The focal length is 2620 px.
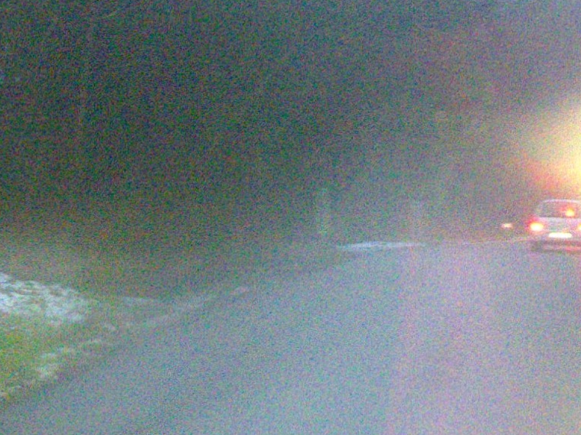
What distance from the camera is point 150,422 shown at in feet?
54.7

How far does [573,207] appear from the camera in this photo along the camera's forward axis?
69.0 metres

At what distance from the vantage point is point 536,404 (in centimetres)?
1886

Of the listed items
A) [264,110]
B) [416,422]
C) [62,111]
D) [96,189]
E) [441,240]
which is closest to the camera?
[416,422]

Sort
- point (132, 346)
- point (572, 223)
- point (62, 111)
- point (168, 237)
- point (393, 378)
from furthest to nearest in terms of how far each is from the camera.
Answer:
point (572, 223), point (168, 237), point (62, 111), point (132, 346), point (393, 378)

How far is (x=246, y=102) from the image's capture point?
47.3 m

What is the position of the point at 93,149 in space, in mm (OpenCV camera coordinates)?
(-2649, -910, 35359)

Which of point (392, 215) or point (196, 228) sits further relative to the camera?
point (392, 215)

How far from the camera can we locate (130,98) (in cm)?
3858

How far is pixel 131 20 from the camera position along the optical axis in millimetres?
35809

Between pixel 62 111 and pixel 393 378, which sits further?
pixel 62 111

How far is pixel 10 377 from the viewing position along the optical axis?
745 inches

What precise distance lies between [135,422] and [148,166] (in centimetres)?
2394

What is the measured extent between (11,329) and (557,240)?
45957 millimetres

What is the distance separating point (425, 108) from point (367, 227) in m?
3.71

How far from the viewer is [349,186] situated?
239 ft

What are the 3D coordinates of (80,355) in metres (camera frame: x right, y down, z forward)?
(-1.77, 1.16, 22.28)

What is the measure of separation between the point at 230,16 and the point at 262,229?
41.7ft

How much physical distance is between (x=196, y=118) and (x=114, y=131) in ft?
32.5

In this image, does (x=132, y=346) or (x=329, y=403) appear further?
(x=132, y=346)

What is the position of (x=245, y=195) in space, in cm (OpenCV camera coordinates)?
(-92, -45, 5381)

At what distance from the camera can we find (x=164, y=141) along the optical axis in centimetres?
4191

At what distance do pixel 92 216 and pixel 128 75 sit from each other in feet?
9.52
